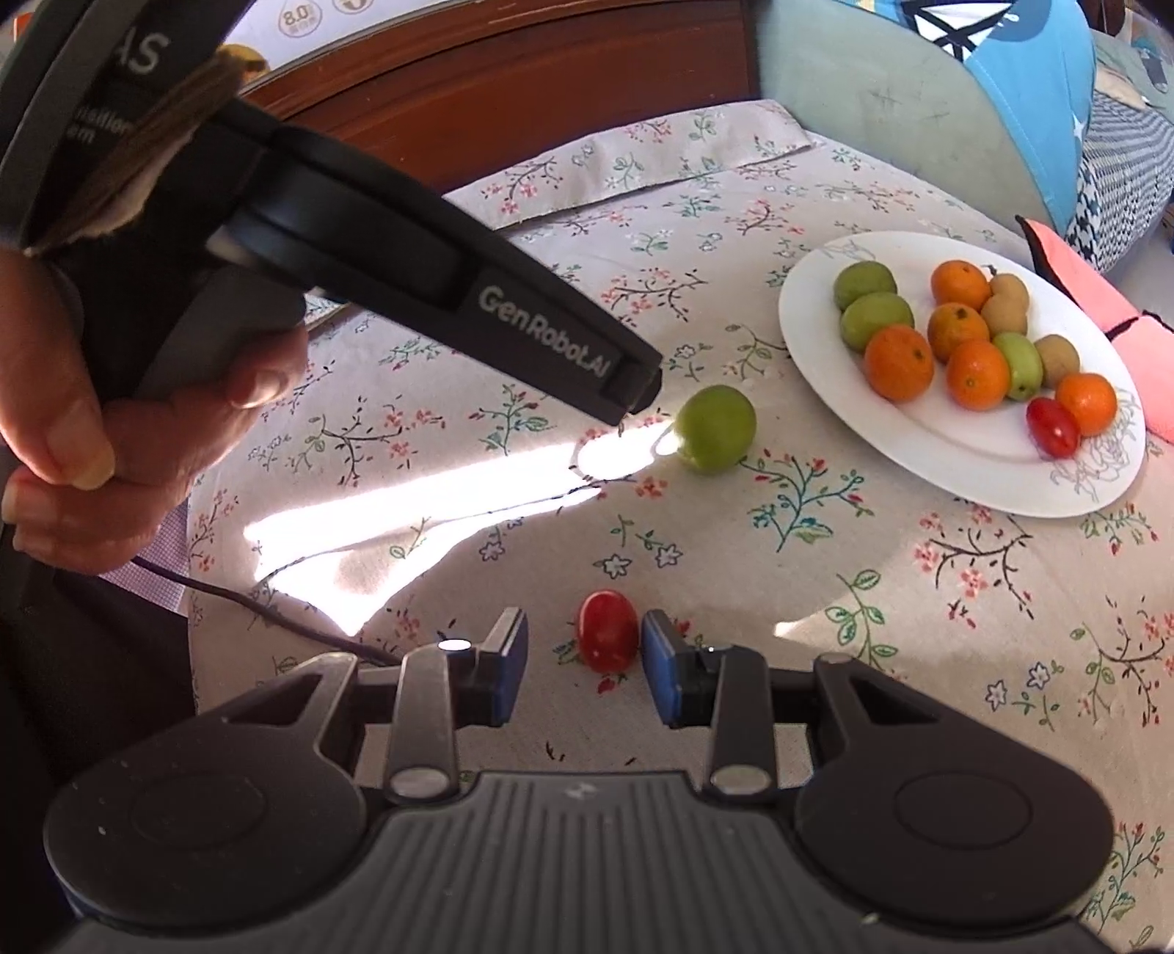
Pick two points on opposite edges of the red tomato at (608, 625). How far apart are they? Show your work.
Actual size ≈ 2.7 cm
Edge pixels: (608, 588), (608, 675)
Apparent size = 675 − 588 = 87 px
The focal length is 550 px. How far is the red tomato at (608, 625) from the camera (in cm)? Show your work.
Distance from the camera = focal length × actual size ÷ apparent size = 550 × 2.7 ÷ 87 = 17.1 cm
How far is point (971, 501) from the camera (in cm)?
15.9
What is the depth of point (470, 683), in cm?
9.3
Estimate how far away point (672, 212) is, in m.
0.34
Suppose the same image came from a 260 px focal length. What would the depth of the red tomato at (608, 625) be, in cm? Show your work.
Distance from the camera = focal length × actual size ÷ apparent size = 260 × 2.7 ÷ 87 = 8.1 cm
